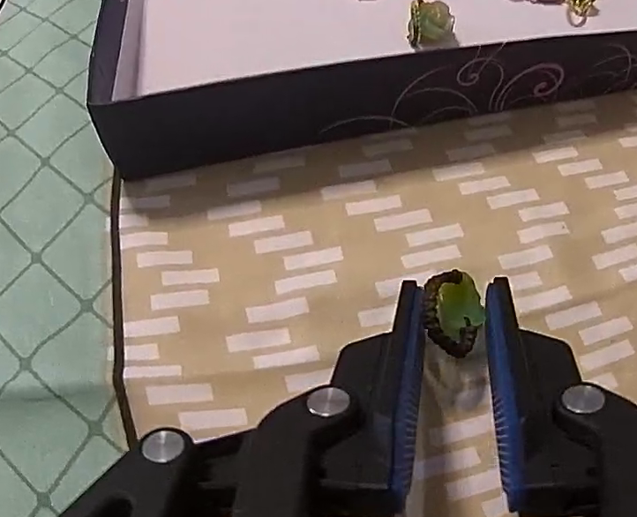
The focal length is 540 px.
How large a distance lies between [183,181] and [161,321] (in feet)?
0.153

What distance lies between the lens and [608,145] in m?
0.164

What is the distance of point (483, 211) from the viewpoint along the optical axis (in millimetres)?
154

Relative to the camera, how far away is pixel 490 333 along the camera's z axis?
0.105 metres

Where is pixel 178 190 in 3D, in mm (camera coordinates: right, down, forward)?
(-44, -19, 164)

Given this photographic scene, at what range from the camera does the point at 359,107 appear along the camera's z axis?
15.8cm

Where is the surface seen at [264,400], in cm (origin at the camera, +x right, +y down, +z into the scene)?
(-1.4, 3.5, 12.9)

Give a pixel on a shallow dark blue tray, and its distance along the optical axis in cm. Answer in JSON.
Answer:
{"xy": [356, 111], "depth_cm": 16.0}

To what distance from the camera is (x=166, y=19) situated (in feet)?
0.686

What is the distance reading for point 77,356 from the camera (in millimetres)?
136

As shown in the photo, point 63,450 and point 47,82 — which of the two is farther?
point 47,82

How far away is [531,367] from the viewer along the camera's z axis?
0.296ft

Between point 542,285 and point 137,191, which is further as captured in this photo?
point 137,191

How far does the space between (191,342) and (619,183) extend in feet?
0.456

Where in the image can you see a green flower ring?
(430, 23)

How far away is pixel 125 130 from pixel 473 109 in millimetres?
111

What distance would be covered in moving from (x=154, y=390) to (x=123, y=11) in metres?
0.134

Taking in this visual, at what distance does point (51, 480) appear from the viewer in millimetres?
119
